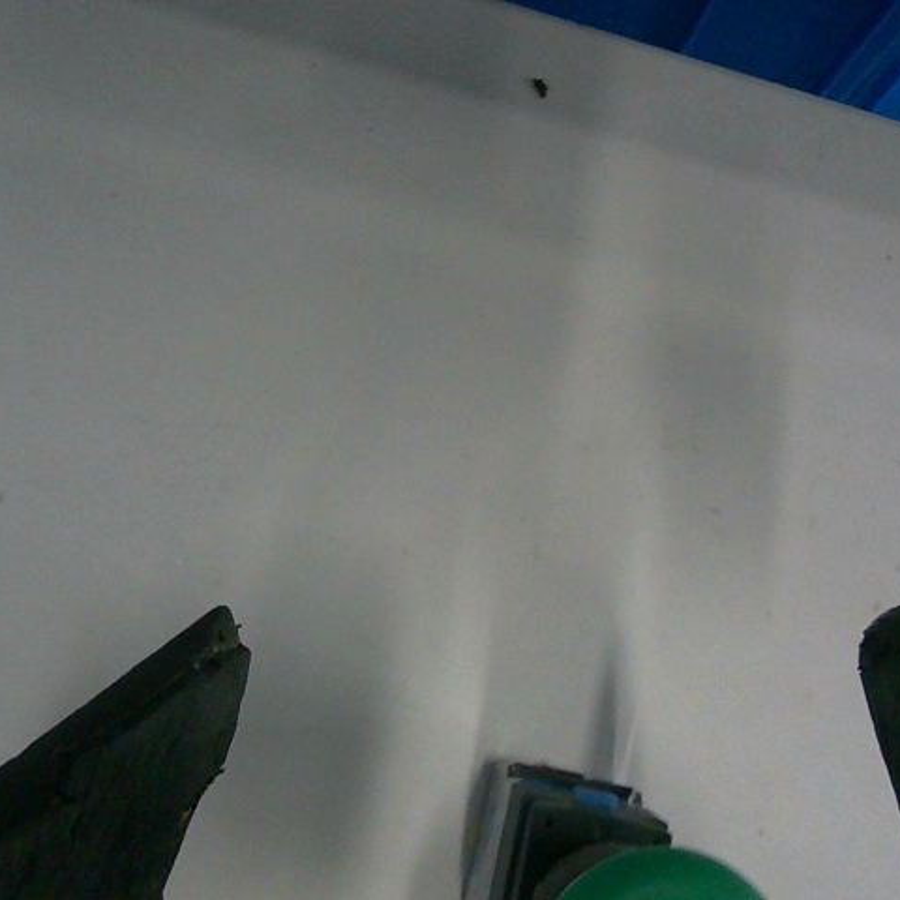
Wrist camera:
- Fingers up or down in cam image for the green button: down
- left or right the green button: right
